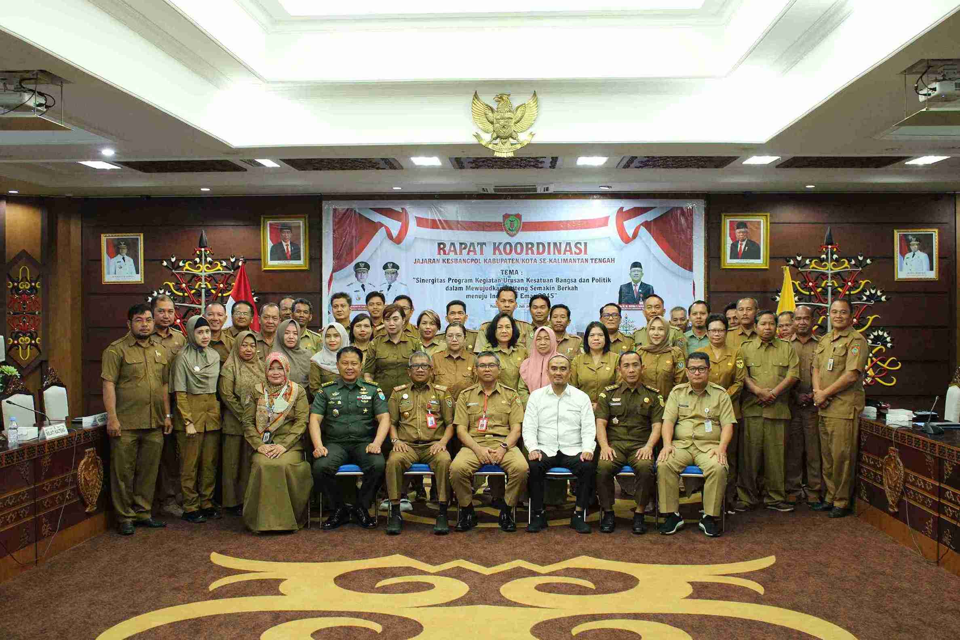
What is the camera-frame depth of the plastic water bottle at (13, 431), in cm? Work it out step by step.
Edge pixels: (11, 418), (12, 447)
True size across the line of sight ≈ 17.1 cm
Size in pixels = √((12 - 11)² + (447 - 418)²) = 29 px
Focal length ≈ 760 px
Distance from the camera = focal length · true size / size in pixels = 760 · 17.1 / 29 = 448.1 cm
